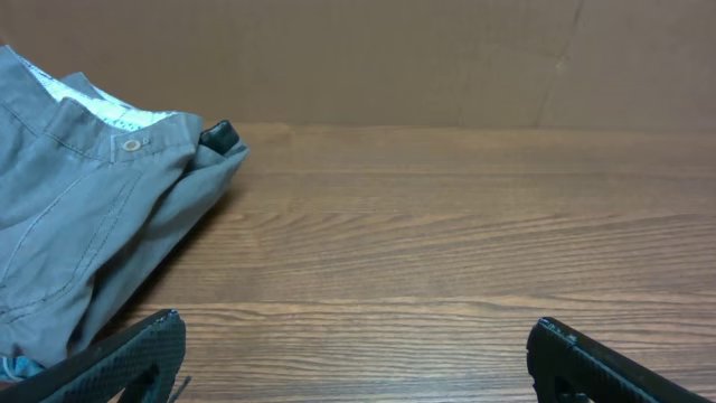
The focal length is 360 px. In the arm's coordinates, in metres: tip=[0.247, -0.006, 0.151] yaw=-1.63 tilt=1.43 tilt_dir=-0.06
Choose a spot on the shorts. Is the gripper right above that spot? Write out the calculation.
Shorts: pixel (77, 213)
Where the gripper would land: below the image
Error right in the image ≈ -0.180 m
Error up in the image ≈ 0.131 m
Image right, in the arm's axes = (cos(yaw), sin(yaw)) = (cos(-1.63), sin(-1.63)) = (-0.059, -0.998)
Image up, in the arm's axes = (-sin(yaw), cos(yaw)) = (0.998, -0.059)
Move = error right · image right + error up · image up = -0.180 · (-0.059, -0.998) + 0.131 · (0.998, -0.059) = (0.141, 0.172) m
Goal = tip + move = (0.247, -0.006) + (0.141, 0.172) = (0.388, 0.166) m
Length of the move = √(0.141² + 0.172²) = 0.222 m
Lined up (within 0.02 m)? 0.222 ≥ 0.02, so no
